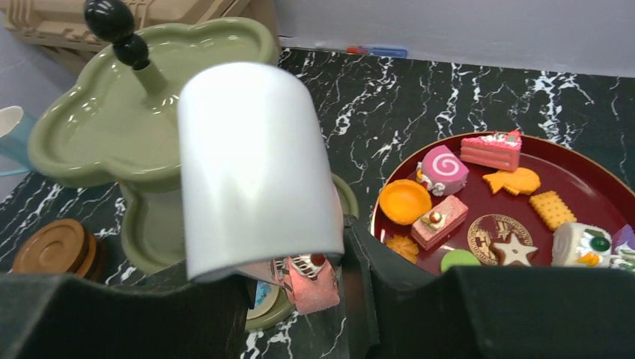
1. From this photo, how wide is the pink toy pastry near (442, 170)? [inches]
2.3 inches
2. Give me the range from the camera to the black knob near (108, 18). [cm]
20.5 centimetres
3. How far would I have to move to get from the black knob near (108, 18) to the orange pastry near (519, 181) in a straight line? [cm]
44.6 centimetres
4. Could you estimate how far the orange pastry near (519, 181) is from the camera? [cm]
40.4 centimetres
